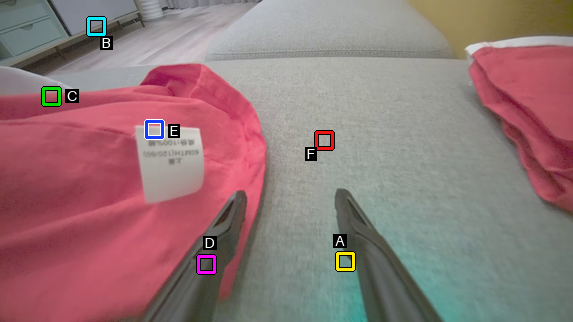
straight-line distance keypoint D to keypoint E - 6 cm
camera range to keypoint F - 15 cm
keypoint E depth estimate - 9 cm
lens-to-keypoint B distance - 186 cm
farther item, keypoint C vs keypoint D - Keypoint C
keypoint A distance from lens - 10 cm
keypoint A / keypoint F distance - 8 cm
